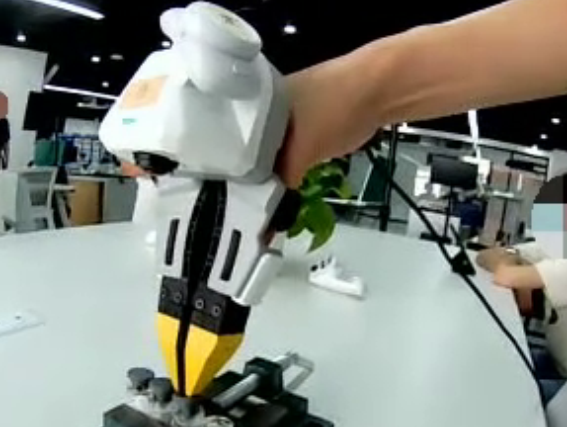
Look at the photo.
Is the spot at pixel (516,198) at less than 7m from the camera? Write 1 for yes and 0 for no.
1

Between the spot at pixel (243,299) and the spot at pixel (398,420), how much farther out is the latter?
0.115m

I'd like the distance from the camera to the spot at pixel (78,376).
0.342m

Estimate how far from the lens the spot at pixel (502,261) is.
1.099m

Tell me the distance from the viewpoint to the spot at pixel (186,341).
0.231m

